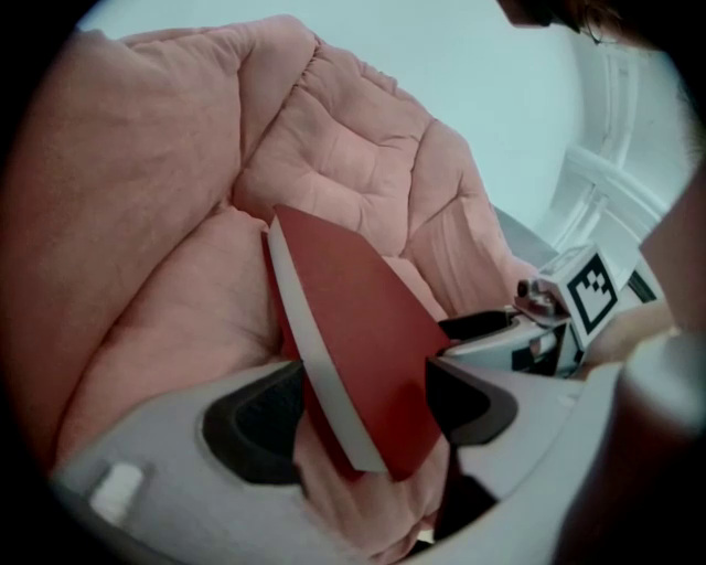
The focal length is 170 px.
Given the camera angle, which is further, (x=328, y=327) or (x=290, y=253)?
(x=290, y=253)

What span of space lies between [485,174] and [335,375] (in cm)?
77.9

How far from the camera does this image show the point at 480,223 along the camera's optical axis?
27.4cm

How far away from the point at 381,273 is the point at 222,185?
213 mm

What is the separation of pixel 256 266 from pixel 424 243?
0.309m

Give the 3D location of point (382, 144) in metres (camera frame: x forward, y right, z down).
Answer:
(0.334, 0.056, -0.338)

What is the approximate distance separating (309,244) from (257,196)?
0.149 metres

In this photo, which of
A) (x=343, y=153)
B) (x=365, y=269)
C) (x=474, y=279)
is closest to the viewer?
(x=365, y=269)

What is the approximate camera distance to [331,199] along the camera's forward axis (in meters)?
0.287

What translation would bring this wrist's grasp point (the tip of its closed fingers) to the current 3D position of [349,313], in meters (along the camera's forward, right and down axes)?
(0.007, -0.015, -0.031)

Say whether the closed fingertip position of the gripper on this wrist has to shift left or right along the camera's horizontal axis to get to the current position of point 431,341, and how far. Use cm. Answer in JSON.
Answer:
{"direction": "right", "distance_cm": 5.9}

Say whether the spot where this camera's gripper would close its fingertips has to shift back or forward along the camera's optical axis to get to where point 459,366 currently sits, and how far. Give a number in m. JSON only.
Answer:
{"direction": "back", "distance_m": 0.034}

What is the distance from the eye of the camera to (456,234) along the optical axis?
0.286 meters

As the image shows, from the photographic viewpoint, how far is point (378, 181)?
1.080 ft

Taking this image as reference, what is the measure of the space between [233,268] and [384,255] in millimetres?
272

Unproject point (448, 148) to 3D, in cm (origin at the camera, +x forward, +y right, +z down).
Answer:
(33.9, 23.6, -35.7)

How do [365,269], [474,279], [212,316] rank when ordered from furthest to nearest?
[474,279] > [365,269] > [212,316]

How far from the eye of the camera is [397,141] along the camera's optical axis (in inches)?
13.01

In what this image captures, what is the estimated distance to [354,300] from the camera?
0.127 metres

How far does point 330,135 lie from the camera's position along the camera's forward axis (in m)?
0.263

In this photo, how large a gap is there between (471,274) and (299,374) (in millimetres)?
275

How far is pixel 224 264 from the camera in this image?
117mm

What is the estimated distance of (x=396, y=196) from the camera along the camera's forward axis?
34.6 centimetres

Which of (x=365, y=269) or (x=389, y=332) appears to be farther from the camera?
(x=365, y=269)

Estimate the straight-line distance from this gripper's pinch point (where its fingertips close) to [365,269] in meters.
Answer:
0.084

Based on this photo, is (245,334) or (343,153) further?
(343,153)

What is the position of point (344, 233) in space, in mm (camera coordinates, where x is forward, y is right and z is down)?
(205, -18, -63)
